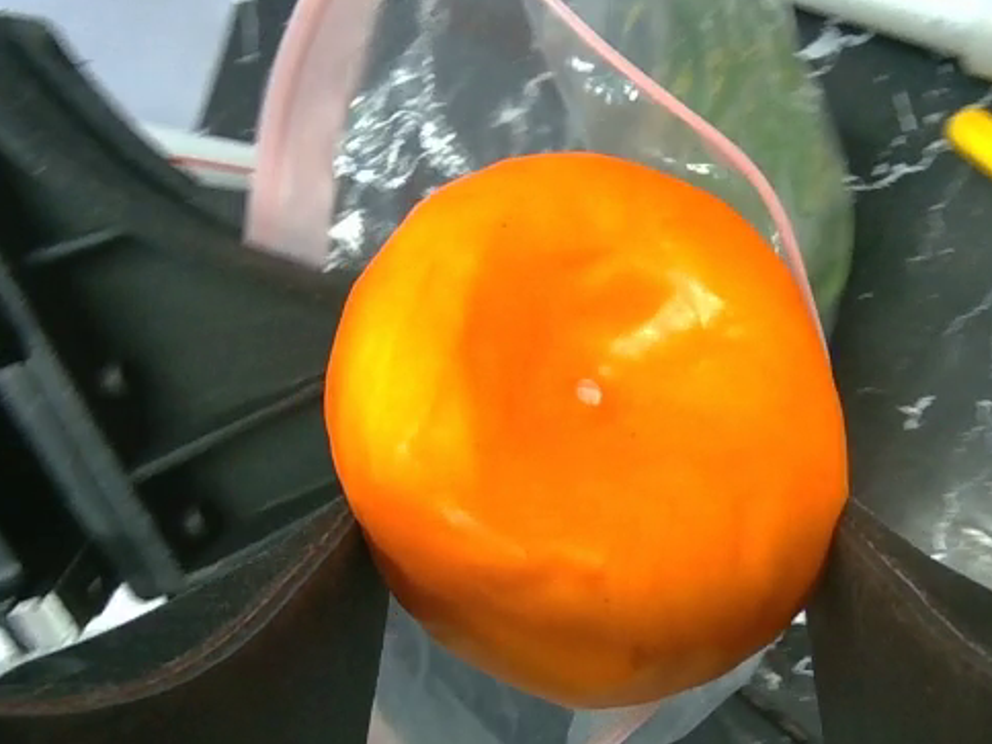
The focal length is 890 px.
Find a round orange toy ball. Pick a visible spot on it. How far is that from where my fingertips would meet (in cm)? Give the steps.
Where the fingertips would meet: pixel (601, 506), depth ≈ 14.9 cm
Round orange toy ball: pixel (589, 433), depth ≈ 11.8 cm
Forward = object depth - fingertip depth = 11.8 - 14.9 = -3.1 cm
Right of the fingertips ≈ -0.1 cm
Down from the fingertips ≈ -1.4 cm
Distance = sqrt(forward^2 + right^2 + down^2) = sqrt((-3.1)^2 + (-0.1)^2 + (-1.4)^2) = 3.4 cm
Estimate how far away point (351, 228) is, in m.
0.167
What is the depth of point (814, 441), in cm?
12.2
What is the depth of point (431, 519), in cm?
11.1
